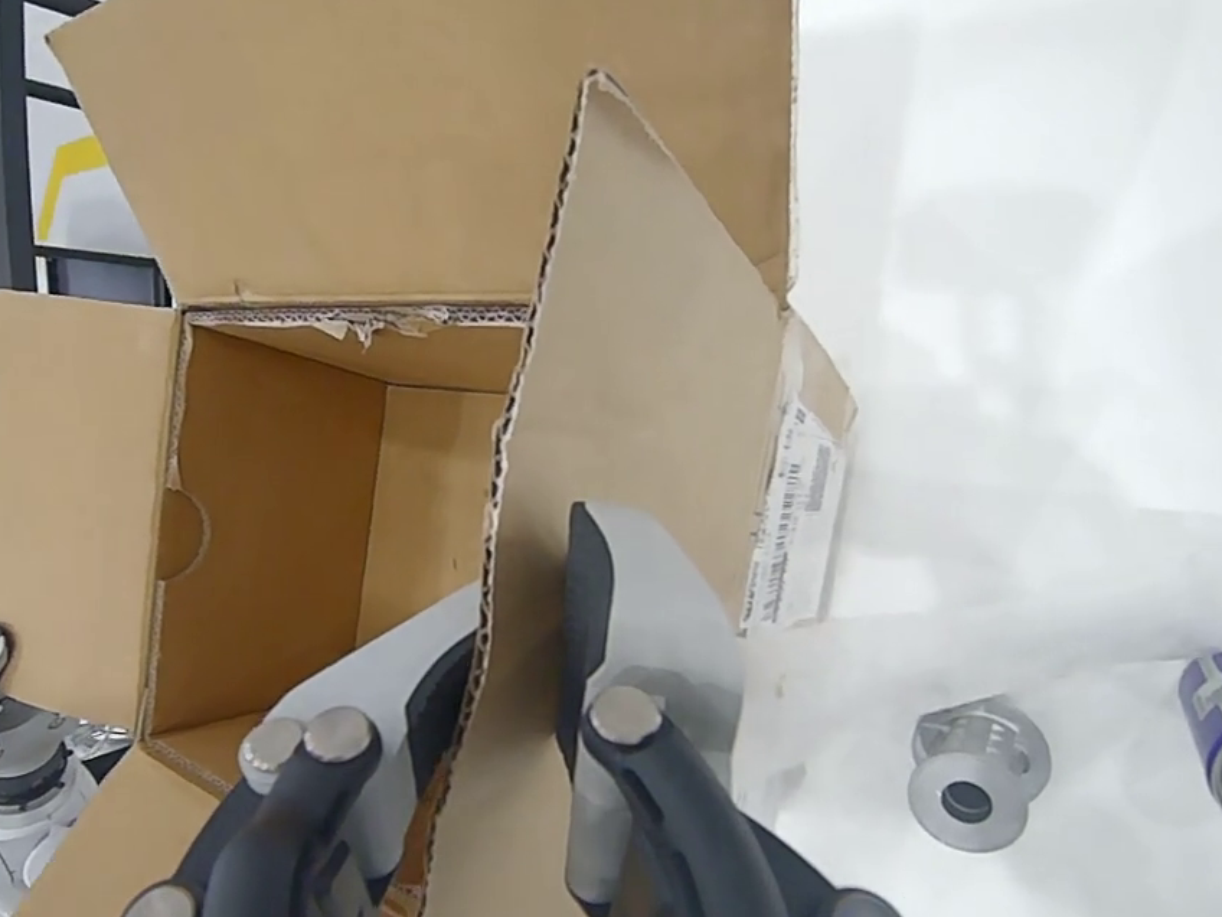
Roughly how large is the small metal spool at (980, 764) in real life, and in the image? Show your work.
Actual span ≈ 7.2 cm
Endpoints: (973, 851), (986, 699)
Span in the image = sqrt((986 - 973)^2 + (851 - 699)^2) = 153 px
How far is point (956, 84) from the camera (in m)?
0.301
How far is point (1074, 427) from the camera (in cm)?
30.0
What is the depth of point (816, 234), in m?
0.349
